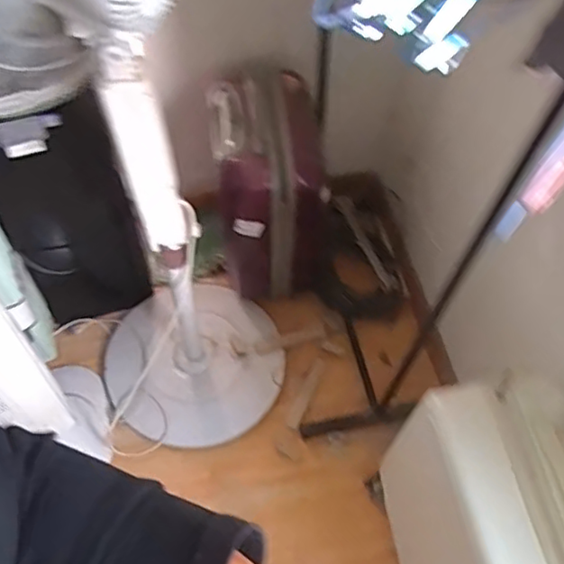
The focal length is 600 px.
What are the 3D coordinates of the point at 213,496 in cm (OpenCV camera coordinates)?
(-14.7, 46.4, 129.3)

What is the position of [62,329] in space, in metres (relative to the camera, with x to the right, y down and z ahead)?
(-0.544, 0.118, 1.495)

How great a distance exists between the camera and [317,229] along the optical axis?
1.481 metres

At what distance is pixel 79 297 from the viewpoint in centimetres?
146.8

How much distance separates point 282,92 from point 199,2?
222 millimetres

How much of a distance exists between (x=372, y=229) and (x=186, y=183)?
1.757 ft

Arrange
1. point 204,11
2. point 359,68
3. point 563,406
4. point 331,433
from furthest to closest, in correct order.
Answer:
point 359,68 → point 331,433 → point 204,11 → point 563,406

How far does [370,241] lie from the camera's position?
166.0 centimetres

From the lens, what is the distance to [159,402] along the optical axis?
1.346 metres

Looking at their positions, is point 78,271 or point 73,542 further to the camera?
point 78,271

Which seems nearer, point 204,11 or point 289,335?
point 204,11

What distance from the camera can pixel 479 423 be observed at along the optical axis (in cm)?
85.6

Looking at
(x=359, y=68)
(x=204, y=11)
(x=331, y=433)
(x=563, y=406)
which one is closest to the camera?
(x=563, y=406)

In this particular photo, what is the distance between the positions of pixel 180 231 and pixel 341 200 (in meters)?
0.754

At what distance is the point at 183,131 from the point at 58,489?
1168 mm

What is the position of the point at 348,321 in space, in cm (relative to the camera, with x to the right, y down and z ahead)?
(16.6, 9.8, 150.6)

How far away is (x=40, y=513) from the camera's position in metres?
0.254

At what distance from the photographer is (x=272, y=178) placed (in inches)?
45.95

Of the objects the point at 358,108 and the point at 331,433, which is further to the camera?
the point at 358,108

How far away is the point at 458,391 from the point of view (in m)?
0.898

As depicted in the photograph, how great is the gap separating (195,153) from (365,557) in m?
0.951

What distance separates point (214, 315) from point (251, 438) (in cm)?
29.8

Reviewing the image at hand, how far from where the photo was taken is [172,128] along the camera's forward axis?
4.360ft
